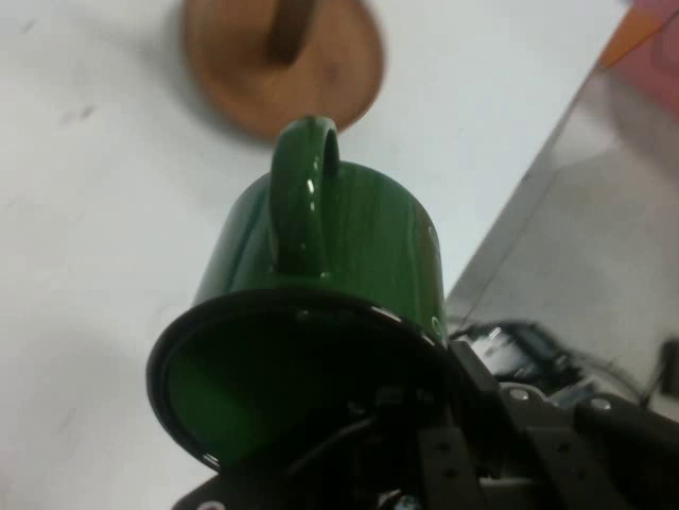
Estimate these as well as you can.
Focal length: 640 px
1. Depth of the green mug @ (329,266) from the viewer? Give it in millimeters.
142 mm
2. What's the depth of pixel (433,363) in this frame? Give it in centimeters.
14.7 cm
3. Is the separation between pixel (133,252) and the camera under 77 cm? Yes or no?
yes
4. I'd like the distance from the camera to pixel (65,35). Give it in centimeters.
43.6 cm
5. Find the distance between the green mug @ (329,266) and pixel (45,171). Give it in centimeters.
33.6 cm
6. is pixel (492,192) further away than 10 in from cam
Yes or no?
yes
